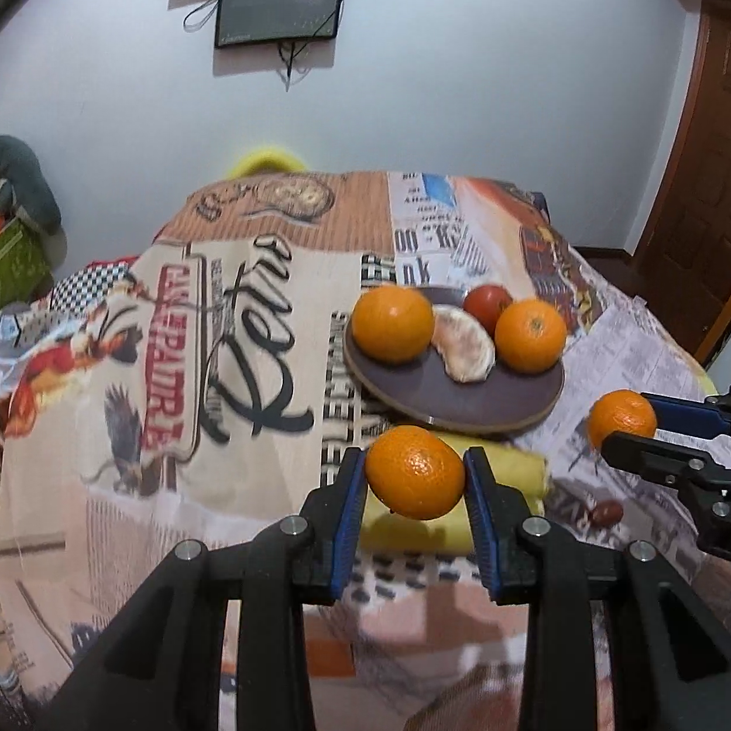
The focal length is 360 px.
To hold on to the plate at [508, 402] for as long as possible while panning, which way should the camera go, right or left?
Right
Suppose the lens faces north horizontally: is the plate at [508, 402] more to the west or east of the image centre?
East
